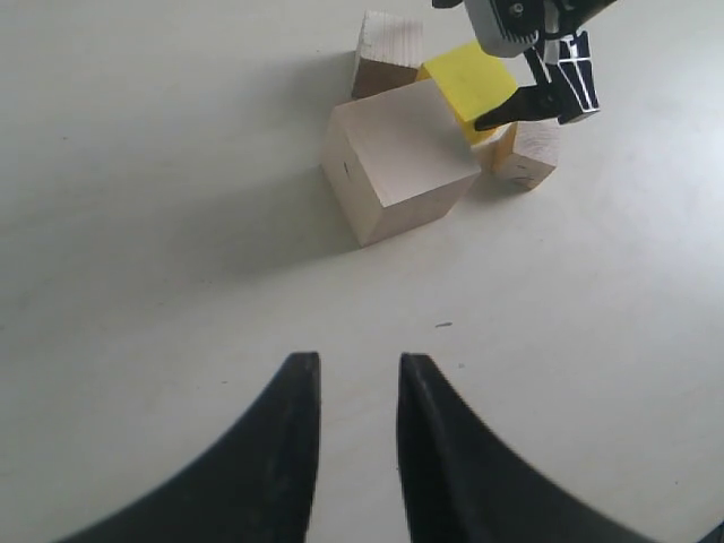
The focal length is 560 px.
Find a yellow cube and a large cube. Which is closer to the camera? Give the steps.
Yellow cube: at (473, 79), depth: about 43.2 cm
Large cube: at (398, 161), depth: about 37.4 cm
Compare the depths: 37.4 < 43.2
Answer: large cube
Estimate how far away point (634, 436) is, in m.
0.415
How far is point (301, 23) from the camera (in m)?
0.501
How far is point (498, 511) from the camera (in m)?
0.065
